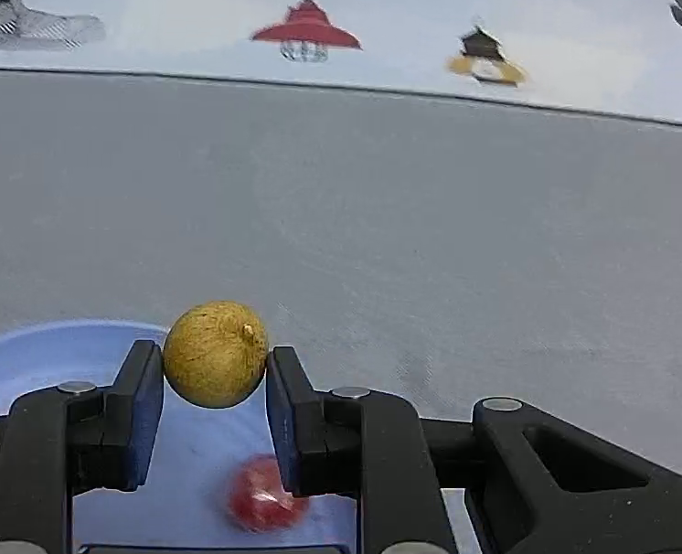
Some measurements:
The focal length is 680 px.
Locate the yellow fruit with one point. (215,354)
